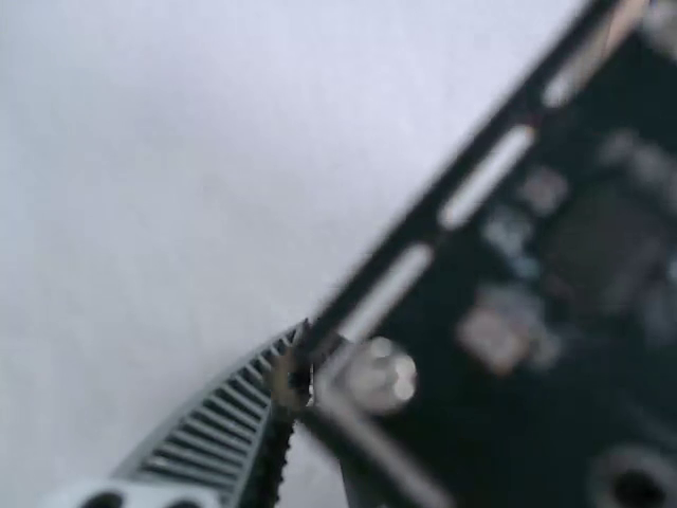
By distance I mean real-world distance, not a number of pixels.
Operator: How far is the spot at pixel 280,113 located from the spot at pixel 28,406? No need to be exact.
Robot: Around 116 mm, point to point.
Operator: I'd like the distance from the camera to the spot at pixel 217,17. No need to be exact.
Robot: 150 mm from the camera.
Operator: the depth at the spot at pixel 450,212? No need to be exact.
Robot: About 150 mm from the camera.
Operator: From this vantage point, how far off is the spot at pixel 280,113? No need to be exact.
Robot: 150 mm.
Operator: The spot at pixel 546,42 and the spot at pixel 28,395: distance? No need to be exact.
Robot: Just about 193 mm.
